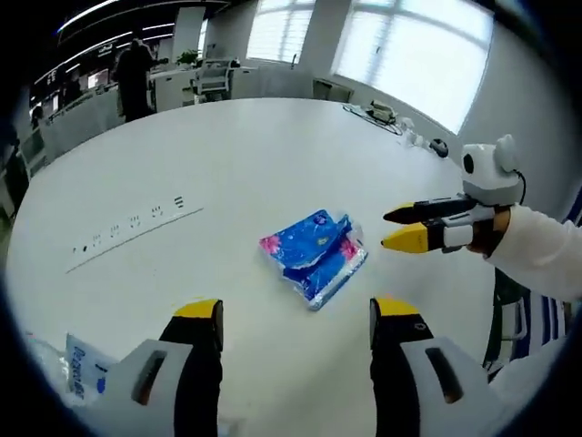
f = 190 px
Operator: Where along the depth axis is the spot at (152, 272), counting from the camera?
A. 7 cm B. 11 cm C. 18 cm D. 4 cm
Robot: C.
Operator: Where along the depth axis is the spot at (301, 366), counting from the camera?
A. 8 cm B. 5 cm C. 29 cm D. 16 cm
Robot: D.
Operator: Where along the depth axis is the spot at (322, 171), counting from the camera?
A. 106 cm B. 66 cm C. 42 cm
Robot: C.
Operator: Where along the depth axis is the spot at (362, 276), counting from the camera?
A. 9 cm B. 15 cm C. 25 cm
Robot: C.
Operator: Where along the depth axis is the spot at (248, 255), counting from the camera?
A. 24 cm B. 13 cm C. 7 cm
Robot: A.
Operator: Where along the depth axis is the spot at (287, 165), counting from the camera?
A. 11 cm B. 26 cm C. 17 cm D. 40 cm
Robot: D.
Operator: camera to the spot at (417, 298) distance pls
A. 56 cm B. 24 cm C. 15 cm D. 37 cm
Robot: B.
